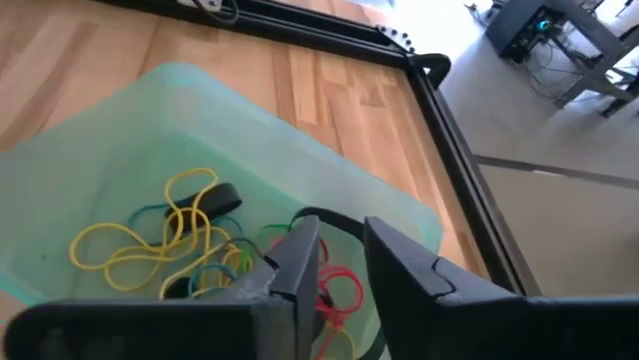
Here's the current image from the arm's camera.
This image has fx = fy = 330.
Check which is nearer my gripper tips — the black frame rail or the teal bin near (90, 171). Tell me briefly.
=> The teal bin.
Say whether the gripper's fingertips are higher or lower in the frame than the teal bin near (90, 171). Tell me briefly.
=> The gripper's fingertips are lower in the frame.
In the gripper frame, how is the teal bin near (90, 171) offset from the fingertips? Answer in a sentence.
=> Go 19.0 cm to the left, 2.8 cm down and 14.3 cm forward.
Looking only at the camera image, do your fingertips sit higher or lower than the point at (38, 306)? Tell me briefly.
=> In the camera image, the fingertips appear higher than the point at (38, 306).
